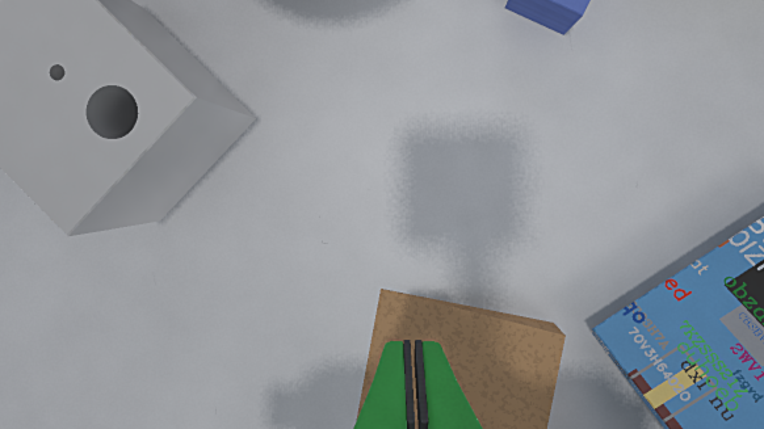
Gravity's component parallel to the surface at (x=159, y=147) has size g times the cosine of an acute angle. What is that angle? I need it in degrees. 1
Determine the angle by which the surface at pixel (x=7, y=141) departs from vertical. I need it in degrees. 90
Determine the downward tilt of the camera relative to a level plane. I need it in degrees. 84
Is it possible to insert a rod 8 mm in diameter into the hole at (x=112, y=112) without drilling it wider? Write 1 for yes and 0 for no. 1
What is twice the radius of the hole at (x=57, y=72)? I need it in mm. 5
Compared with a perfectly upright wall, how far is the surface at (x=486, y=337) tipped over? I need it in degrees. 76
